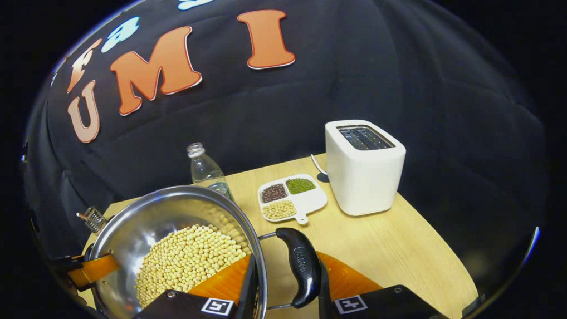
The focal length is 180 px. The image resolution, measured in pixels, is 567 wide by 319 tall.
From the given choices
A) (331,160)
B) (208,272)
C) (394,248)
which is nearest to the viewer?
(208,272)

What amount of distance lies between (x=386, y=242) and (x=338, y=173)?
0.185 m

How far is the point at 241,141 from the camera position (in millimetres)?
628

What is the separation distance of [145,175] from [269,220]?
0.599 meters

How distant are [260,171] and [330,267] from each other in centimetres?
49.5

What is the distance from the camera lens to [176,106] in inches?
19.91

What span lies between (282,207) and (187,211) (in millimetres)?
212

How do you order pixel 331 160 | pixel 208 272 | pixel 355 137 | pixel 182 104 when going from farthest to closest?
pixel 182 104
pixel 331 160
pixel 355 137
pixel 208 272

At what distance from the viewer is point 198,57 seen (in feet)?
1.468

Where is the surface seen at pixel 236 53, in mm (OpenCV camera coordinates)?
(-151, -405, 480)

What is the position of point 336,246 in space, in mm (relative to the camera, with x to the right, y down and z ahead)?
(96, 175, 275)

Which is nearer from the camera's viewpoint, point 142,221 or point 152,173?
point 142,221

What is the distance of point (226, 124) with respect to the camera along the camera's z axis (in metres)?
0.587

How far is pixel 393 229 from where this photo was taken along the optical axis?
27.7 cm

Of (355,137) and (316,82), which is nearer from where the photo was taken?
(355,137)

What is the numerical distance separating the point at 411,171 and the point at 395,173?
0.592 m

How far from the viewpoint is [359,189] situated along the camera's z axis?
0.964 feet

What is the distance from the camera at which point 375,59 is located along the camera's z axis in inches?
21.76

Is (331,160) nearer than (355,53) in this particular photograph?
Yes

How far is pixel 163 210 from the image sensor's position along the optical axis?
21.1 centimetres

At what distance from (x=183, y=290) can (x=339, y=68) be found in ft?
2.547

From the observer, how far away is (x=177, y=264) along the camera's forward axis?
159 mm

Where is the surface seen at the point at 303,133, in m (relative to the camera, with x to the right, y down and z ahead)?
(0.074, -0.112, 0.657)
